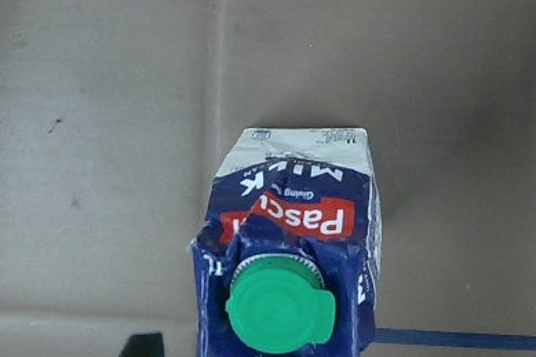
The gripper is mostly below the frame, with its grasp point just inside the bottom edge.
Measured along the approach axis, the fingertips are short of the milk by 0.051 m.
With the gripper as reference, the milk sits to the left.
